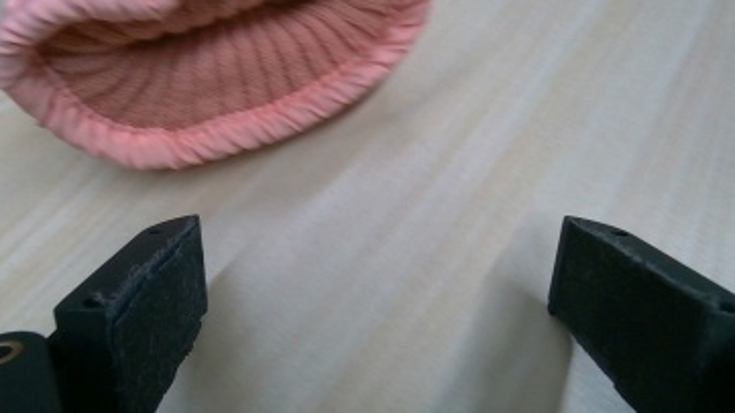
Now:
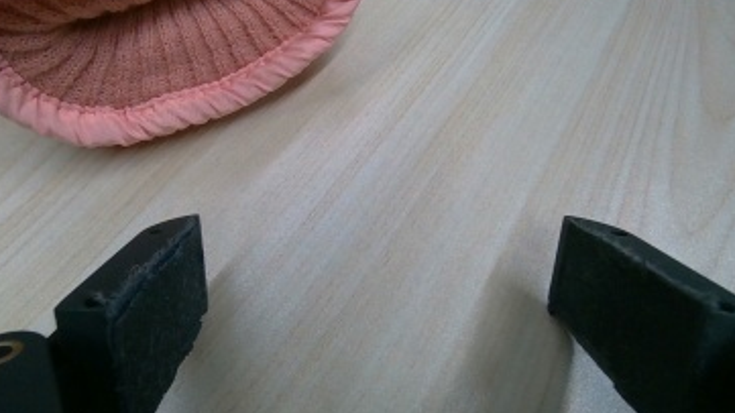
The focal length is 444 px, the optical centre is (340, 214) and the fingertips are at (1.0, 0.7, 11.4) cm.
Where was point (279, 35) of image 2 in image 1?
[337, 59]
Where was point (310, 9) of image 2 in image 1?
[370, 33]
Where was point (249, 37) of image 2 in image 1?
[306, 60]
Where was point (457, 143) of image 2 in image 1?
[515, 176]
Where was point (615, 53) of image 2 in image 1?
[684, 88]
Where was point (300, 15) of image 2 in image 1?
[359, 39]
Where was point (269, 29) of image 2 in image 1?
[327, 52]
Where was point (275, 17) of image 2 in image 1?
[334, 40]
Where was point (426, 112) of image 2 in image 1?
[482, 143]
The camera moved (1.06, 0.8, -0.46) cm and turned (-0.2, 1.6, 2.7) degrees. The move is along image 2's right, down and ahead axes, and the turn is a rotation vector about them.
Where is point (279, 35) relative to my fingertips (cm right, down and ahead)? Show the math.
In image 1: (337, 59)
Lens distortion: small
Corrected for the turn = (337, 59) rotated by (0.2, -1.6, -2.7) degrees = (317, 58)
Parallax in x = 317 - 279 = 38 px
Pixels from centre = 317 - 340 = -23 px
Depth = (focal length * move right - pixels from centre * move ahead) / parallax = (444 * 1.06 - (-23) * (-0.46)) / 38 = (470.64 - 10.58) / 38 = 460.06 / 38 = 12.1 cm
Right of the camera = (x - centre x) * depth / focal length = (279 - 340) * 12.1 / 444 = -1.7 cm
Down from the camera = (y - centre y) * depth / focal length = (35 - 214) * 12.1 / 444 = -4.9 cm
From the fingertips = (right, down, depth) - fingertips = (-1.7, -4.9, 12.1) - (1.0, 0.7, 11.4) = (-2.7, -5.6, 0.7) cm
Between the fingers? no
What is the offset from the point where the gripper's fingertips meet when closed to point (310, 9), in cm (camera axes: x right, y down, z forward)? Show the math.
In image 1: (370, 33)
Lens distortion: small
Corrected for the turn = (370, 33) rotated by (0.2, -1.6, -2.7) degrees = (349, 30)
Parallax in x = 349 - 310 = 39 px
Pixels from centre = 349 - 340 = 9 px
Depth = (focal length * move right - pixels from centre * move ahead) / parallax = (444 * 1.06 - 9 * (-0.46)) / 39 = (470.64 - (-4.14)) / 39 = 474.78 / 39 = 12.2 cm
Right of the camera = (x - centre x) * depth / focal length = (310 - 340) * 12.2 / 444 = -0.8 cm
Down from the camera = (y - centre y) * depth / focal length = (9 - 214) * 12.2 / 444 = -5.6 cm
From the fingertips = (right, down, depth) - fingertips = (-0.8, -5.6, 12.2) - (1.0, 0.7, 11.4) = (-1.8, -6.3, 0.8) cm
Between the fingers? no
